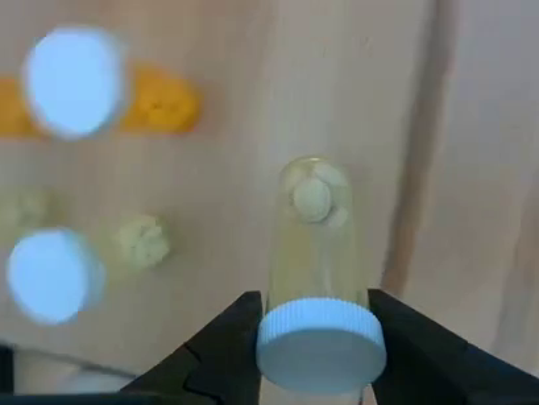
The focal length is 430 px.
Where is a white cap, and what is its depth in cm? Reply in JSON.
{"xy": [322, 356], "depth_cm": 8.2}
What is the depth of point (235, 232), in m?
0.174
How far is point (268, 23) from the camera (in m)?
0.157
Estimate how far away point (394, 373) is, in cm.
8.2
